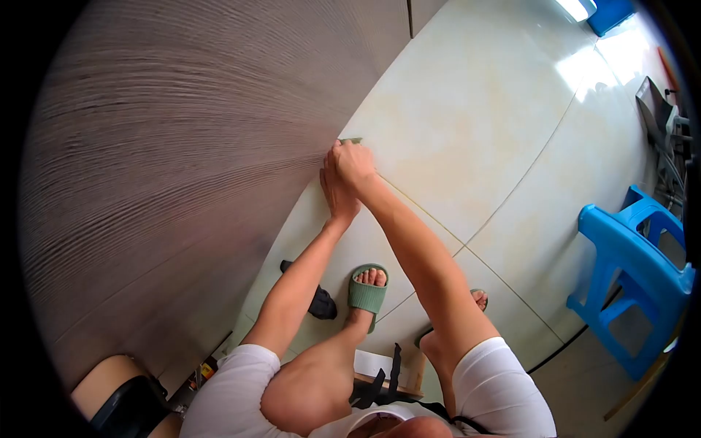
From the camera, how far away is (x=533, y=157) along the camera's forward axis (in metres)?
0.400

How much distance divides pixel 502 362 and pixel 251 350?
0.284 metres

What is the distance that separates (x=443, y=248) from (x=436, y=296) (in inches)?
2.56

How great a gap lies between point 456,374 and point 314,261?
284 mm

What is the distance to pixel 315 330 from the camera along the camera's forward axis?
64.0 cm

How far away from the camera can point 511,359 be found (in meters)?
0.159

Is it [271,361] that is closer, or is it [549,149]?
[271,361]

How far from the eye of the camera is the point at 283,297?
0.322 m

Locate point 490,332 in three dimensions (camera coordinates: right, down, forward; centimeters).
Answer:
(14.6, 13.4, 19.2)

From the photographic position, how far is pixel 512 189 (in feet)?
1.425

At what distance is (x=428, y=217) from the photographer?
504 mm

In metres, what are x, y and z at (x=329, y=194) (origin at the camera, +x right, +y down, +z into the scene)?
(-0.064, -0.038, 0.481)

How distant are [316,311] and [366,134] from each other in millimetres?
519

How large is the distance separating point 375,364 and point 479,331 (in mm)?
501

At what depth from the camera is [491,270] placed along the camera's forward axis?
503mm

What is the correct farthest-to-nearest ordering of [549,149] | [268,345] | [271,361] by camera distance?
1. [549,149]
2. [268,345]
3. [271,361]

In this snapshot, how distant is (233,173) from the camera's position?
0.583ft

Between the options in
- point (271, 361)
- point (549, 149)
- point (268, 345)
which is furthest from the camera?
point (549, 149)

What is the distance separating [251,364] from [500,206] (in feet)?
1.831

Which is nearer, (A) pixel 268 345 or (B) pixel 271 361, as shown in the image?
(B) pixel 271 361

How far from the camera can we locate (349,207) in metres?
0.459

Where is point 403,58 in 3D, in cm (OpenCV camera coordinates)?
(9.9, -34.5, 40.9)
